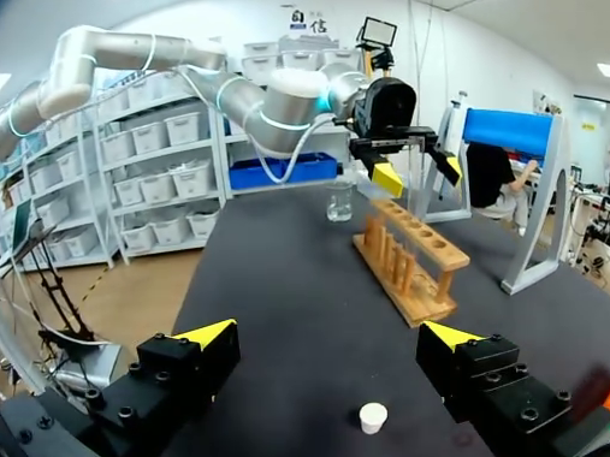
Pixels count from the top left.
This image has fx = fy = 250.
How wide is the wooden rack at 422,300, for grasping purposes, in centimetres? 10.4 cm
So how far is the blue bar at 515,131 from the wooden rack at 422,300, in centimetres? 30.8 cm
